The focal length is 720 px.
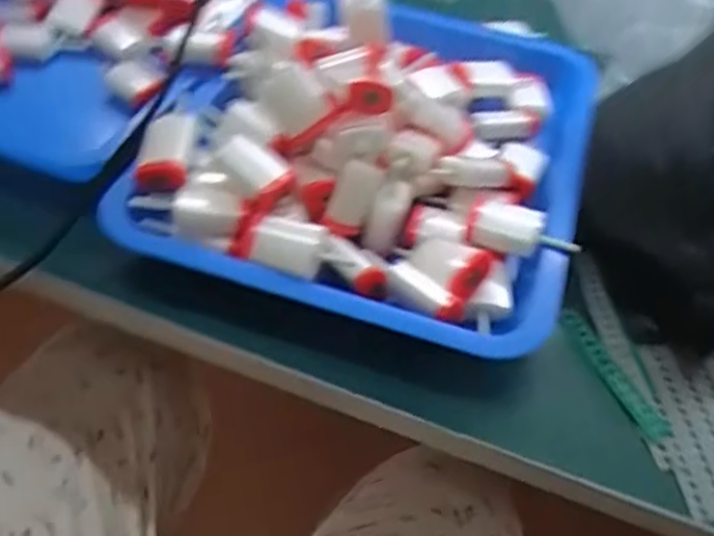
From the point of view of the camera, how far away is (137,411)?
556mm

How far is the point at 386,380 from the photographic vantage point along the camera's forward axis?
41.3 cm

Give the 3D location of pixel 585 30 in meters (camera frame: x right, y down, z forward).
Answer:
(0.202, -0.210, 0.640)

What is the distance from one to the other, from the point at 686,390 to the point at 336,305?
202mm

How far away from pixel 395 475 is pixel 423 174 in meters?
0.204

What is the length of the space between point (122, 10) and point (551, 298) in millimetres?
459

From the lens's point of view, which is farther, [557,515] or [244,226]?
[557,515]

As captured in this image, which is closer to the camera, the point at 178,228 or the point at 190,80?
the point at 178,228

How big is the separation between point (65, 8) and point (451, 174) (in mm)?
430

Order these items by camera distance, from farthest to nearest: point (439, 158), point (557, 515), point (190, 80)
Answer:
point (557, 515), point (190, 80), point (439, 158)

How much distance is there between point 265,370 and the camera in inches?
15.74

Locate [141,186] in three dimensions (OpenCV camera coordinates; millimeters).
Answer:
(-127, -48, 427)

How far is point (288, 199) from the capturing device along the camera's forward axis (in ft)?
1.426

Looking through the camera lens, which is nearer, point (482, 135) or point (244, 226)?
point (244, 226)

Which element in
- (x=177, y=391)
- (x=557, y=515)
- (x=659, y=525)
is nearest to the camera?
(x=659, y=525)

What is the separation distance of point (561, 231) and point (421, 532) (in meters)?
0.201

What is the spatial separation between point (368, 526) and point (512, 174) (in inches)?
9.60

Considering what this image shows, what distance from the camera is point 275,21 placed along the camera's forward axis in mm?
576

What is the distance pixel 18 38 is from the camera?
598mm

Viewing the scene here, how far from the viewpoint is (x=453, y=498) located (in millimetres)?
450

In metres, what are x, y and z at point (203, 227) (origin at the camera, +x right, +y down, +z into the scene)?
(-0.089, -0.023, 0.420)

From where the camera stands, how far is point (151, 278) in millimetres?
412

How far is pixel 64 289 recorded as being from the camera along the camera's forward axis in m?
0.418
